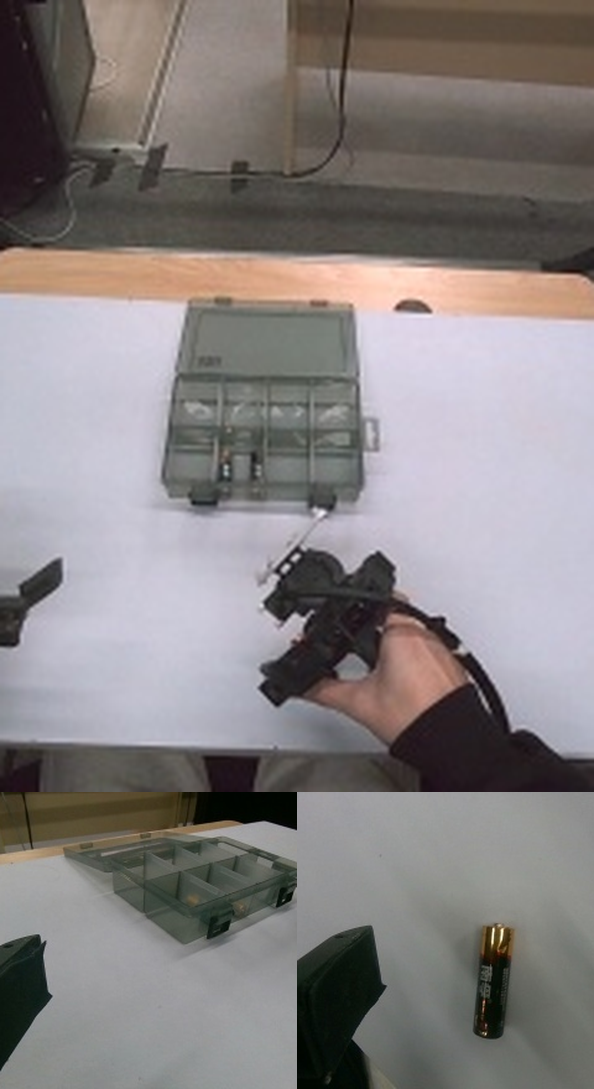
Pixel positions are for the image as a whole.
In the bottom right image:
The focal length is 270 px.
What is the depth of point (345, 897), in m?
0.126
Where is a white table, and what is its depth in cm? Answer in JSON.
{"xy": [571, 860], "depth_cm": 12.3}
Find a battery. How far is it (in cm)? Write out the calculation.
Location: (493, 982)
Opposite edges: (488, 1037), (498, 924)
Apparent size = sqrt((498 - 488)**2 + (1037 - 924)**2) = 113 px
Actual size ~ 5.0 cm
Depth = focal length * actual size / apparent size = 270 * 5.0 / 113 = 11.9 cm
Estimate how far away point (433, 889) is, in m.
0.125
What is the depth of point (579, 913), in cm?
12.5
